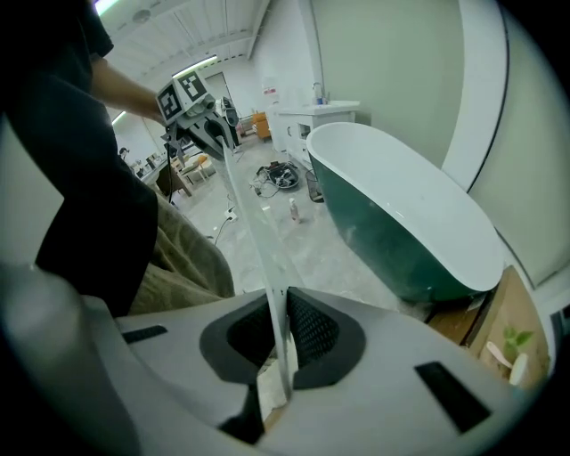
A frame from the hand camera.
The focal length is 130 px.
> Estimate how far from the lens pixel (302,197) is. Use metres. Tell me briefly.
1.44 meters from the camera.
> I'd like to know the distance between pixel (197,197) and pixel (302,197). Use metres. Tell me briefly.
About 1.75 meters.
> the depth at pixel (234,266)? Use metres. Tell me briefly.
Close to 1.05 meters.
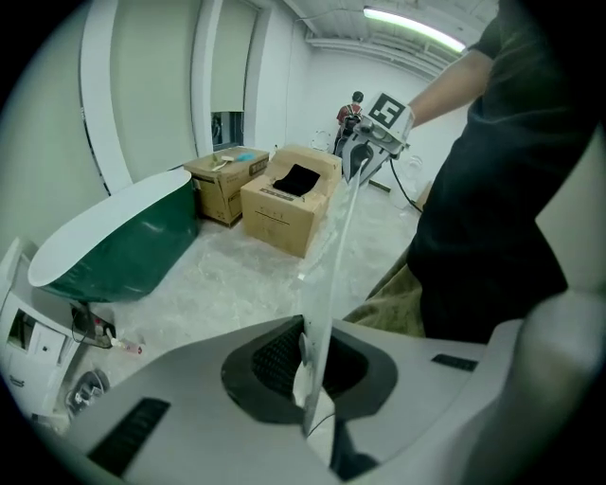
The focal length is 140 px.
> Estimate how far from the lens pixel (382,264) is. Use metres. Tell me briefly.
1.32 meters from the camera.
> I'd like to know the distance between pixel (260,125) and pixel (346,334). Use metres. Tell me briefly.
About 2.71 meters.
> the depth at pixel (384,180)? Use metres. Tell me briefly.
Close to 2.83 meters.
